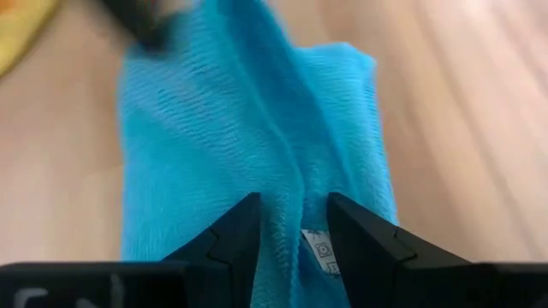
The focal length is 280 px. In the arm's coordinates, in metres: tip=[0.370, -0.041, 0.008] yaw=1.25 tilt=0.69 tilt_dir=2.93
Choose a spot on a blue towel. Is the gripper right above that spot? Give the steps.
Blue towel: pixel (291, 205)
Spot straight below the gripper: (299, 204)
Error right in the picture: about -0.003 m
Error up in the picture: about 0.000 m
Picture right, in the arm's axes = (cos(yaw), sin(yaw)) = (cos(1.25), sin(1.25)) = (0.315, 0.949)
Picture up, in the arm's axes = (-sin(yaw), cos(yaw)) = (-0.949, 0.315)
Move = error right * picture right + error up * picture up = -0.003 * (0.315, 0.949) + 0.000 * (-0.949, 0.315) = (-0.001, -0.003) m
New position = tip + move = (0.370, -0.041) + (-0.001, -0.003) = (0.369, -0.044) m
Length of the move = sqrt((-0.001)^2 + (-0.003)^2) = 0.003 m
Lined up (within 0.02 m)? 0.003 < 0.02, so yes
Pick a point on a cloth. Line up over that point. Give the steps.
Cloth: pixel (287, 185)
Spot straight below the gripper: (299, 204)
Error right in the picture: about -0.005 m
Error up in the picture: about 0.008 m
Picture right, in the arm's axes = (cos(yaw), sin(yaw)) = (cos(1.25), sin(1.25)) = (0.315, 0.949)
Picture up, in the arm's axes = (-sin(yaw), cos(yaw)) = (-0.949, 0.315)
Move = error right * picture right + error up * picture up = -0.005 * (0.315, 0.949) + 0.008 * (-0.949, 0.315) = (-0.009, -0.002) m
New position = tip + move = (0.370, -0.041) + (-0.009, -0.002) = (0.361, -0.043) m
Length of the move = sqrt((-0.009)^2 + (-0.002)^2) = 0.009 m
Lined up before the move (within 0.02 m)? 0.009 < 0.02, so yes
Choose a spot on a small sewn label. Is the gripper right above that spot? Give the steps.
Small sewn label: pixel (318, 251)
Spot straight below the gripper: (299, 204)
Error right in the picture: about 0.008 m
Error up in the picture: about -0.017 m
Picture right, in the arm's axes = (cos(yaw), sin(yaw)) = (cos(1.25), sin(1.25)) = (0.315, 0.949)
Picture up, in the arm's axes = (-sin(yaw), cos(yaw)) = (-0.949, 0.315)
Move = error right * picture right + error up * picture up = 0.008 * (0.315, 0.949) + (-0.017) * (-0.949, 0.315) = (0.019, 0.002) m
New position = tip + move = (0.370, -0.041) + (0.019, 0.002) = (0.389, -0.039) m
Length of the move = sqrt(0.019^2 + 0.002^2) = 0.019 m
Lined up (within 0.02 m)? 0.019 < 0.02, so yes
